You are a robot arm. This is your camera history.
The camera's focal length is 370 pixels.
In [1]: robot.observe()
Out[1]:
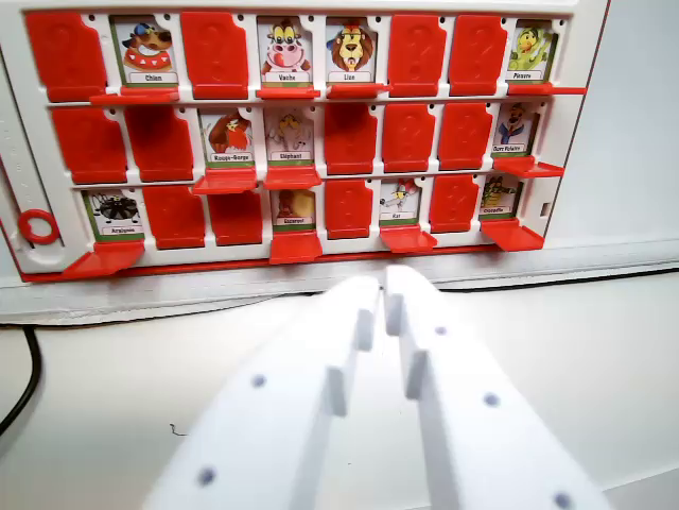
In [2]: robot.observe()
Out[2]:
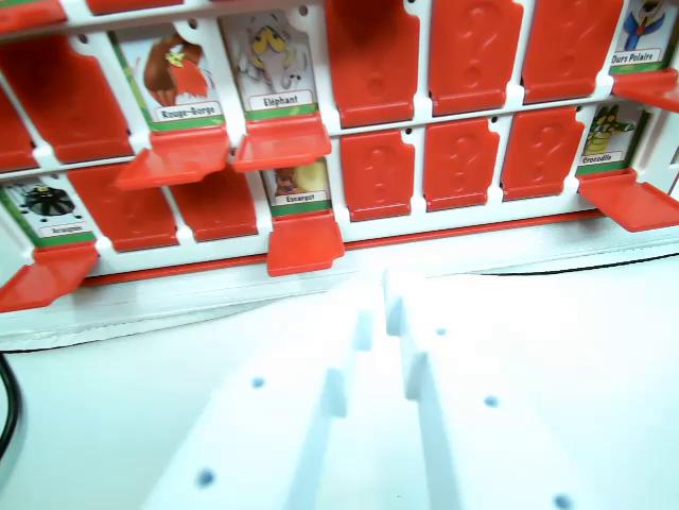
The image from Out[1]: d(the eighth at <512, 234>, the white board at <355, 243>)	9.4 cm.
